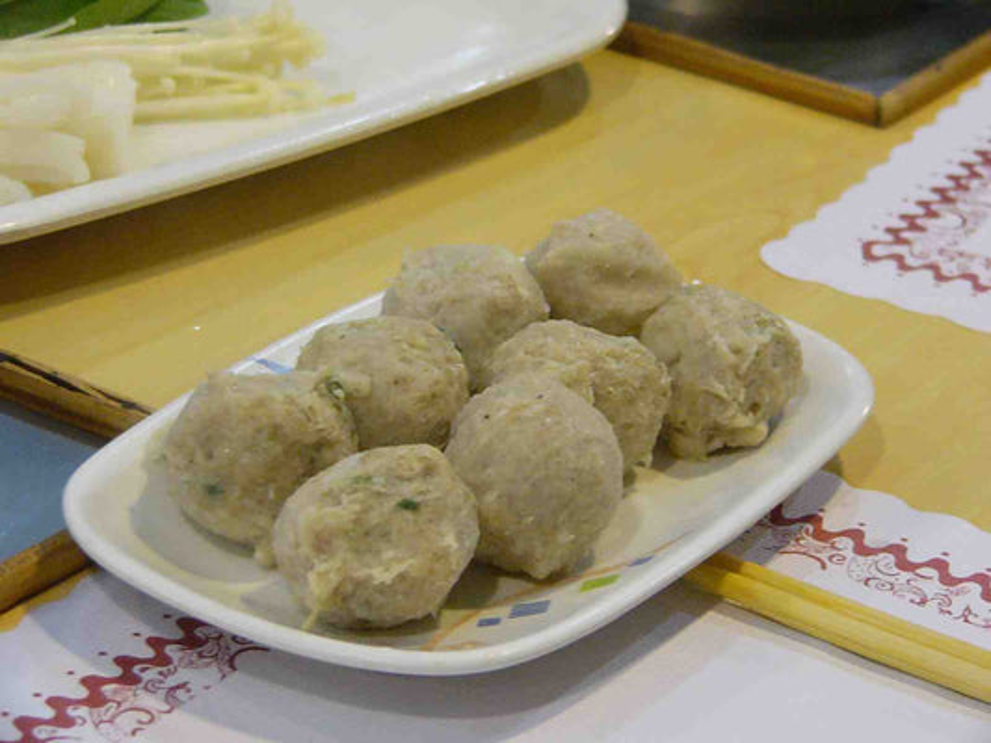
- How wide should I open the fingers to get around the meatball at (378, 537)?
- 4.2 cm
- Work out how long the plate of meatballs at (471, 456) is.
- 17.9 cm
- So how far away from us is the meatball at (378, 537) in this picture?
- 41.0 cm
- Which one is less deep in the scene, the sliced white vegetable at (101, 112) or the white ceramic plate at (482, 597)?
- The white ceramic plate
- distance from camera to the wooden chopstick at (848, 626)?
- 44.1 cm
